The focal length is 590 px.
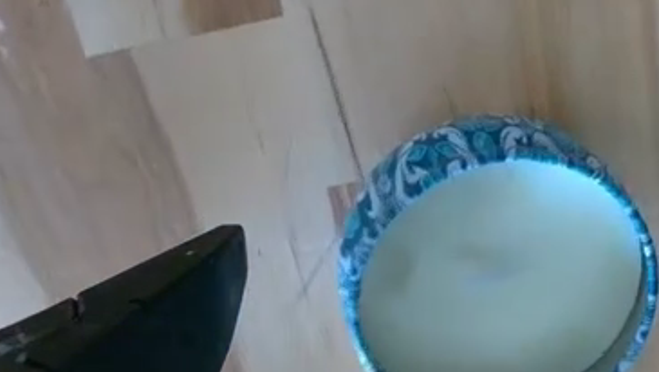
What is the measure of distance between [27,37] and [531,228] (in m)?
0.110

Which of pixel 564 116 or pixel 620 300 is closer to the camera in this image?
pixel 620 300

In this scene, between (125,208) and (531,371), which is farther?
(125,208)

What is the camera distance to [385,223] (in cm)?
10.1

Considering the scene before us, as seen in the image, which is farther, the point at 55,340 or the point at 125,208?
the point at 125,208

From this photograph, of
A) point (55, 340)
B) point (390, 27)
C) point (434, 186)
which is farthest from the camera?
point (390, 27)

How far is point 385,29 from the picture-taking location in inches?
4.91

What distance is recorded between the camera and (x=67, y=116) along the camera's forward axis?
134mm

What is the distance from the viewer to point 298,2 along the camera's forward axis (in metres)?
0.124

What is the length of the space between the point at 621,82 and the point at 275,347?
0.104 metres

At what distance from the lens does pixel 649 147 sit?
0.128 metres

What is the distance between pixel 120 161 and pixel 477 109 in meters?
0.081

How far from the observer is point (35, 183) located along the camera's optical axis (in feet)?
0.457

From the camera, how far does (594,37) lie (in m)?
0.122

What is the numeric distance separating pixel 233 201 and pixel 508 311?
66mm

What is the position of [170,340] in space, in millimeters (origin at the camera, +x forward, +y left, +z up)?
(84, 21, -21)

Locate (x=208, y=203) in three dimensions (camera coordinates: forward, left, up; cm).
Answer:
(13.8, 2.7, -0.4)

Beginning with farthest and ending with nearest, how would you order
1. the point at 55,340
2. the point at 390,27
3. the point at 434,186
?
the point at 390,27, the point at 434,186, the point at 55,340

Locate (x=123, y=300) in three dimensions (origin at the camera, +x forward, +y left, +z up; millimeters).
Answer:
(78, 26, -14)

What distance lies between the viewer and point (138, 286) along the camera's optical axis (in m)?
0.082

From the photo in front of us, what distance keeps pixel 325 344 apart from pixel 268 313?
0.053ft

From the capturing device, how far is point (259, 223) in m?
0.139

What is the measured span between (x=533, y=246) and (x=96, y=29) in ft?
0.328
